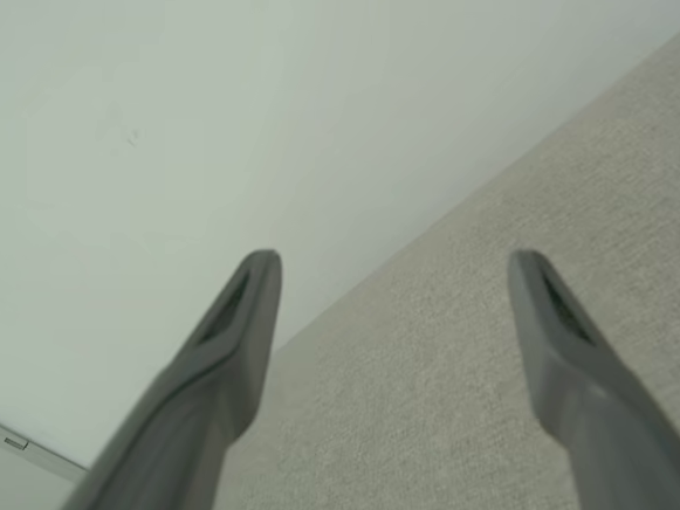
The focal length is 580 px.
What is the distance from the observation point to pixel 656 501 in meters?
0.061

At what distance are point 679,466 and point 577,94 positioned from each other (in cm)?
60.3

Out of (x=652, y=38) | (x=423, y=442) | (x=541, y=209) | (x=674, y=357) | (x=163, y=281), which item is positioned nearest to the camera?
(x=674, y=357)

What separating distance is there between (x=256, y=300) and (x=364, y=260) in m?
0.655

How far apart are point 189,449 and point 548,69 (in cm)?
60.1

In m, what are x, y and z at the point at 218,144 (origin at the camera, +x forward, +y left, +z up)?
(0.686, 0.144, 0.132)

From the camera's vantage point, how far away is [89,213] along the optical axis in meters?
0.769

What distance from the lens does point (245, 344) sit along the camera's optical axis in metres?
0.090

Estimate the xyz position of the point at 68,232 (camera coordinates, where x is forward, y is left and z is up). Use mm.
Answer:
(792, 363, 32)

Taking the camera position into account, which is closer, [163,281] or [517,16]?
[517,16]

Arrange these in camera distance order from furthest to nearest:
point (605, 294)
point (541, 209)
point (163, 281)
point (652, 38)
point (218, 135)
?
point (163, 281) > point (218, 135) > point (652, 38) > point (541, 209) > point (605, 294)

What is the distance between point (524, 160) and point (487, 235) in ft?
0.301

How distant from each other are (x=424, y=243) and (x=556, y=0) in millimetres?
285

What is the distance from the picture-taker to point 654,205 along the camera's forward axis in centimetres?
27.9

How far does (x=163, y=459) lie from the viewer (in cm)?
7.3

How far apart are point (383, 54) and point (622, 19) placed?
24.5 cm

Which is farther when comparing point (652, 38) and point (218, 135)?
point (218, 135)

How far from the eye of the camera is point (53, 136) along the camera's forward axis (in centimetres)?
71.2

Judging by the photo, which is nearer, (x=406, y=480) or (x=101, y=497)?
(x=101, y=497)

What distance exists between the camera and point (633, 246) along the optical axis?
0.896 ft

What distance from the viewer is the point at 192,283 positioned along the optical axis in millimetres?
814

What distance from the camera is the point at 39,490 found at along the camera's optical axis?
3.436 feet

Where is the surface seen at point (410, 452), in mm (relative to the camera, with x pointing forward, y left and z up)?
(310, -38, -106)
